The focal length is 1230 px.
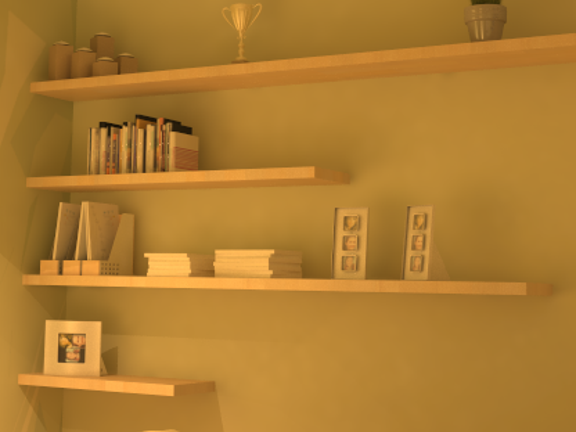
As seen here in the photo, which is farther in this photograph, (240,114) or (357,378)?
(240,114)

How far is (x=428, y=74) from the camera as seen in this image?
15.0 ft

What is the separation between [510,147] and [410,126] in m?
0.38

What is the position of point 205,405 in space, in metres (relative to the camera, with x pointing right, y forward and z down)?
(-0.33, 4.92, 0.74)

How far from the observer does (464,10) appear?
429cm

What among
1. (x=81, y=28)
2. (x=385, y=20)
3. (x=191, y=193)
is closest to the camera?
(x=385, y=20)

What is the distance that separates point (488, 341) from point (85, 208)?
166 cm

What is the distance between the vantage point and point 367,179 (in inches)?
183

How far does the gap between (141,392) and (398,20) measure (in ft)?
5.61

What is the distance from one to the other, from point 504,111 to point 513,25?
1.02 ft

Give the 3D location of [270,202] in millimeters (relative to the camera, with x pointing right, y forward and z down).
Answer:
(-69, 4843, -53)

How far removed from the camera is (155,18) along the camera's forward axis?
203 inches

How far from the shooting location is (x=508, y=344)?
4.38 meters

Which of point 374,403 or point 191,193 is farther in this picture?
point 191,193

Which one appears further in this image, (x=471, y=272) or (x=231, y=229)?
(x=231, y=229)

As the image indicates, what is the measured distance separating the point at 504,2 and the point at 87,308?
2143mm

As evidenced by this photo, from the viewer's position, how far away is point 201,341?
16.2ft

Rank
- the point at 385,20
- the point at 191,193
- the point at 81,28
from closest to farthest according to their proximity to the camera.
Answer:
the point at 385,20 < the point at 191,193 < the point at 81,28

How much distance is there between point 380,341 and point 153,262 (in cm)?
91

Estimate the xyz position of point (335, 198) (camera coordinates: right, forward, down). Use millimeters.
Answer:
(179, 4711, -68)

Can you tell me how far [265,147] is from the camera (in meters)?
4.87

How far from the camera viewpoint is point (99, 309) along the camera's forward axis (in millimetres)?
5190

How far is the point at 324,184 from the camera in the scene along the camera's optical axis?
4715 millimetres
